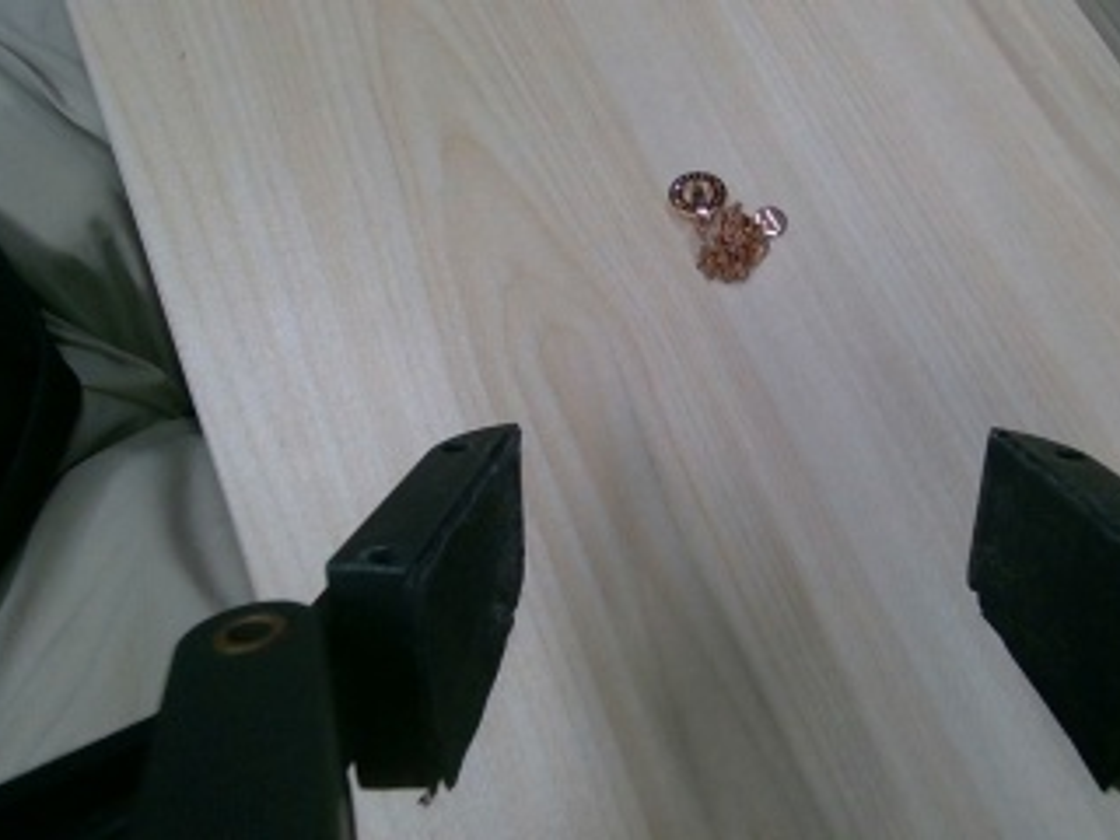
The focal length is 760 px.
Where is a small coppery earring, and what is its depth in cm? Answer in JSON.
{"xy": [733, 236], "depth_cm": 16.3}
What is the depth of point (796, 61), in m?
0.175
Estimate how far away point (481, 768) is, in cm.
13.7
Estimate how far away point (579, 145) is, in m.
0.168
